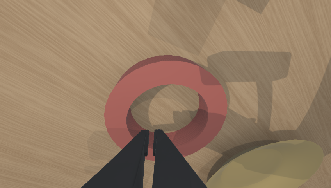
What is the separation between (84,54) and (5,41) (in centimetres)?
5.3

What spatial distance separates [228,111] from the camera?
0.474ft

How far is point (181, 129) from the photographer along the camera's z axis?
0.482 feet

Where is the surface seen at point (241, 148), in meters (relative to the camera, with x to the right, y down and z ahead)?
(0.115, 0.081, 0.180)

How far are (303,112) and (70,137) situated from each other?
0.295 metres

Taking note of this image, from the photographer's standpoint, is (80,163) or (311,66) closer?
(311,66)

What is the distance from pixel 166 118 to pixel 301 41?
153 mm

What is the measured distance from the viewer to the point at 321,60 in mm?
127

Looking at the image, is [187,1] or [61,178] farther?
[61,178]

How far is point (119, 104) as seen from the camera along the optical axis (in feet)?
0.315

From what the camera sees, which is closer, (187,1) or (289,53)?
(187,1)

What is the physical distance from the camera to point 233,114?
14.8cm

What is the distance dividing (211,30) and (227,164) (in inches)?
6.28

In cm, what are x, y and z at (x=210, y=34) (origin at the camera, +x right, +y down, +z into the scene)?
(3.9, -5.1, 10.2)

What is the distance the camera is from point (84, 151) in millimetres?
148

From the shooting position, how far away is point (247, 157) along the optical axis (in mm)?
187

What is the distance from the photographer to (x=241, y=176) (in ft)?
0.695
